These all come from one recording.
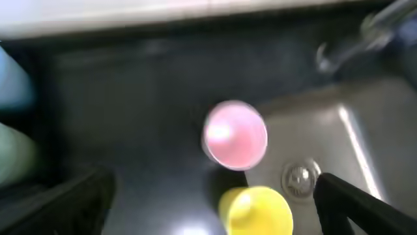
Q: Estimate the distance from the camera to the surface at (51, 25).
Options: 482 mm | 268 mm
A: 268 mm
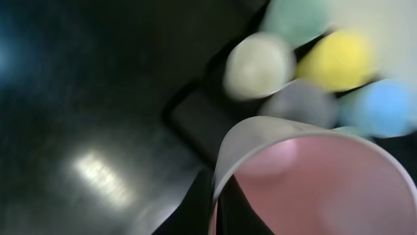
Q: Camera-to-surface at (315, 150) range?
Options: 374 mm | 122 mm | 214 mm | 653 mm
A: 122 mm
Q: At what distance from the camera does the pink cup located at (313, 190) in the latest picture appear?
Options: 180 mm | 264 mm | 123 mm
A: 123 mm
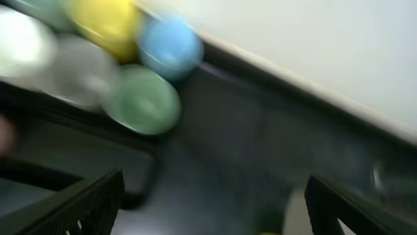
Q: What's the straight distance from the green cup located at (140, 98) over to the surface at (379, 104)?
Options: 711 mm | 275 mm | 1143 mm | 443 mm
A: 443 mm
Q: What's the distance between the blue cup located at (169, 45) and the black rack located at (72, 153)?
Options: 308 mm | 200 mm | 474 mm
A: 200 mm
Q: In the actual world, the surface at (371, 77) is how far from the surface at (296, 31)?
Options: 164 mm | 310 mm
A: 164 mm
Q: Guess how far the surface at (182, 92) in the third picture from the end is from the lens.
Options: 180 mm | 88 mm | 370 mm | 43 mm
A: 370 mm
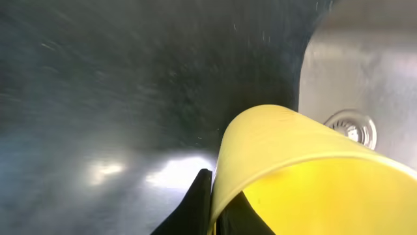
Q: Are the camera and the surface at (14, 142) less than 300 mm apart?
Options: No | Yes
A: Yes
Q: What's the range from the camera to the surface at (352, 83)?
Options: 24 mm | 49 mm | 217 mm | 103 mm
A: 217 mm
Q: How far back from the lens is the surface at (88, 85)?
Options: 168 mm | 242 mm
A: 168 mm
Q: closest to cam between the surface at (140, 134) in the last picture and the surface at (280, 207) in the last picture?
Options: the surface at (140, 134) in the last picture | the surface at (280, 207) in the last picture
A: the surface at (280, 207) in the last picture
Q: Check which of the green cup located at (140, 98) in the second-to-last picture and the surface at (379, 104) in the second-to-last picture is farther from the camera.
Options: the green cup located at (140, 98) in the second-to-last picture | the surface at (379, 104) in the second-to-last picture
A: the surface at (379, 104) in the second-to-last picture
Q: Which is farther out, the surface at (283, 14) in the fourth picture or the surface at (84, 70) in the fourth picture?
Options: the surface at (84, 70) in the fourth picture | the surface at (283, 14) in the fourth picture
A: the surface at (283, 14) in the fourth picture
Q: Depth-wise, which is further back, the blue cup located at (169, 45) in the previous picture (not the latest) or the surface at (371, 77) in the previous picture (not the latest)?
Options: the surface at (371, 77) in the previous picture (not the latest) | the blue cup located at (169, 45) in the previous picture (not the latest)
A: the surface at (371, 77) in the previous picture (not the latest)
